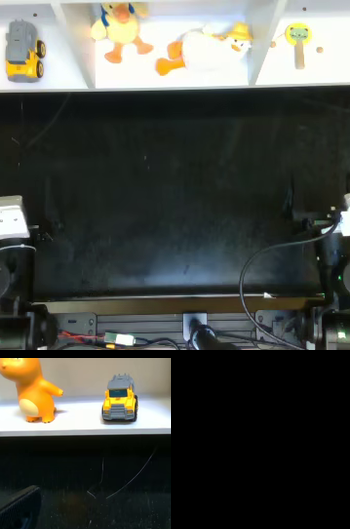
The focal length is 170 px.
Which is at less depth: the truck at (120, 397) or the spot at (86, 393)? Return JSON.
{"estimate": "truck at (120, 397)"}
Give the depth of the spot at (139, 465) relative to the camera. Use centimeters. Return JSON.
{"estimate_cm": 33.5}
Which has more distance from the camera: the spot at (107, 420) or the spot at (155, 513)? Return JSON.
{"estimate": "spot at (107, 420)"}
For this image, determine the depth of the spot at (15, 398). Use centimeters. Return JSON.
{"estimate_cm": 54.7}
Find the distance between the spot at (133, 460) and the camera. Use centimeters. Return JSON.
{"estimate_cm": 35.3}
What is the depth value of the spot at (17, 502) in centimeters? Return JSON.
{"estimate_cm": 8.4}
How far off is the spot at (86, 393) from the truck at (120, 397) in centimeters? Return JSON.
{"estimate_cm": 20.4}
